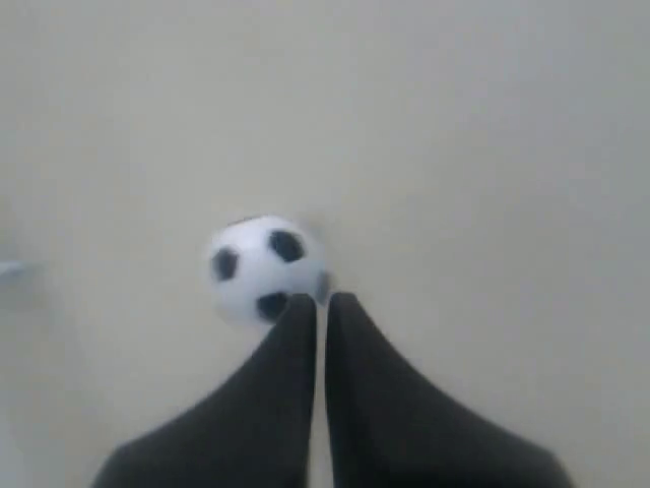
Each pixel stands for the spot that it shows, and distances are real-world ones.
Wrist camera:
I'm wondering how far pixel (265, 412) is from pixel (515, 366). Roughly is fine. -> Pixel (515, 366) and pixel (265, 412) are 10 centimetres apart.
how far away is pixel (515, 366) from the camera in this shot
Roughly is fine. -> From the lens, pixel (515, 366) is about 15 centimetres away.
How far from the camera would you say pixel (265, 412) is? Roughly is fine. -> Looking through the camera, pixel (265, 412) is about 7 centimetres away.
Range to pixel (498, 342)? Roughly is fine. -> Looking through the camera, pixel (498, 342) is about 15 centimetres away.
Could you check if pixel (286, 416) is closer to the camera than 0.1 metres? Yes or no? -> Yes
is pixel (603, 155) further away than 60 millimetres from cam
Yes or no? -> Yes
